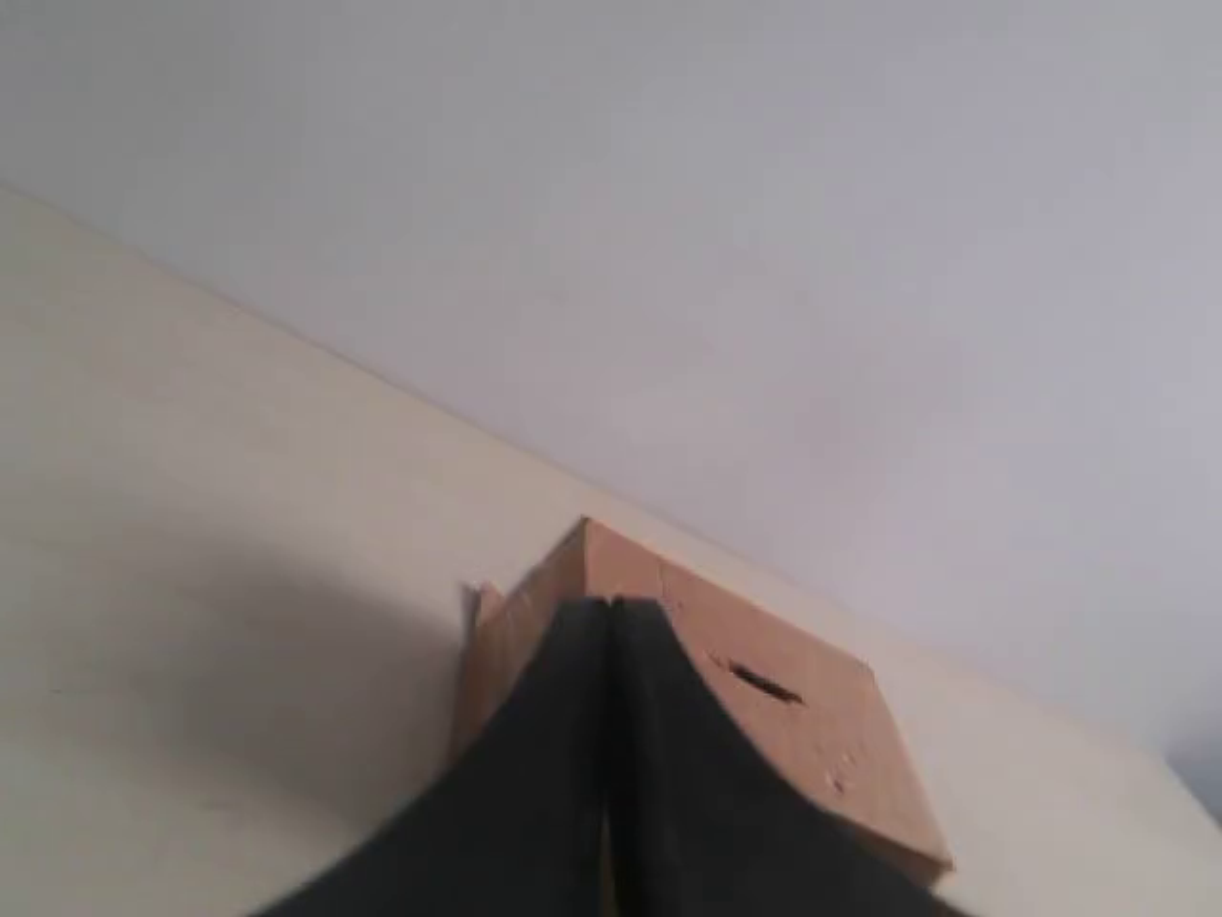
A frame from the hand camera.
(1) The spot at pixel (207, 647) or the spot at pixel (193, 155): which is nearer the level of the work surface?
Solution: the spot at pixel (207, 647)
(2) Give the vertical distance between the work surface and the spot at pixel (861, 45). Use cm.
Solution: 37.0 cm
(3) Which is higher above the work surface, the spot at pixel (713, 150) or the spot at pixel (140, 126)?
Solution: the spot at pixel (713, 150)
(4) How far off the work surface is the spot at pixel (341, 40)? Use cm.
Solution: 19.1 cm
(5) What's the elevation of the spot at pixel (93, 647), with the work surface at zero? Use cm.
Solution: 0.0 cm
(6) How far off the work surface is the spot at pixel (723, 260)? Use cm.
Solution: 20.6 cm
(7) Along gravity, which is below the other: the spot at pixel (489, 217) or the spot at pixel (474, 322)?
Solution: the spot at pixel (474, 322)
